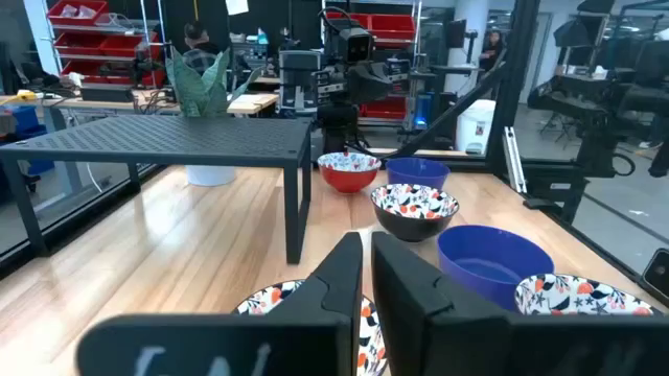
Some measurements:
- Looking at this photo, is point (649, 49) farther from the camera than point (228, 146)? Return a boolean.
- true
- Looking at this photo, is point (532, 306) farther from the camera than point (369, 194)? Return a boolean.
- false
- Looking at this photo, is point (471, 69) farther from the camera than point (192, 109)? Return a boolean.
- true
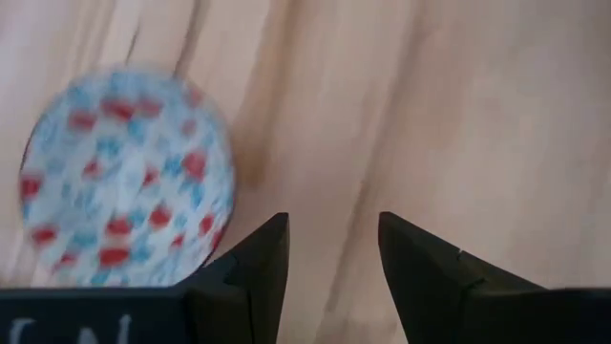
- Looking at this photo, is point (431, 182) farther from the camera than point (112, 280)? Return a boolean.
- true
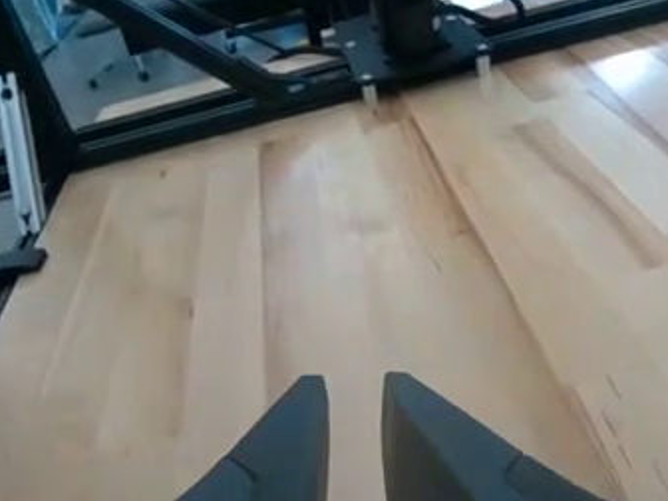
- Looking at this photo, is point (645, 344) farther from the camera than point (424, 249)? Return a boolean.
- false
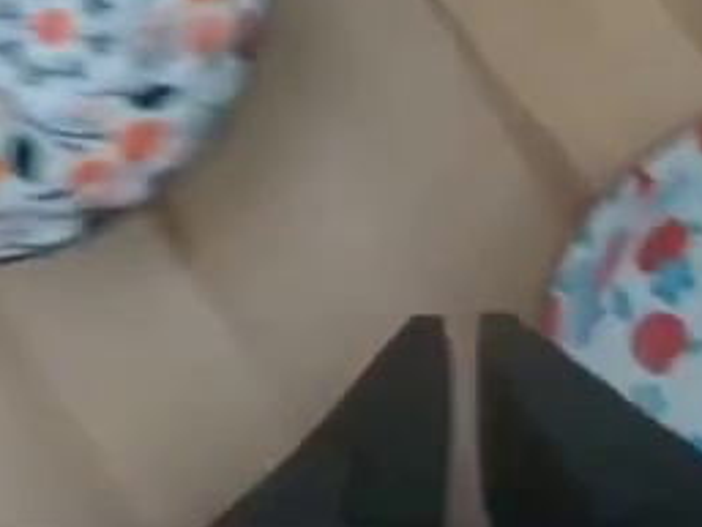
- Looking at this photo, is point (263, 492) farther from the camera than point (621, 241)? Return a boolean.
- false
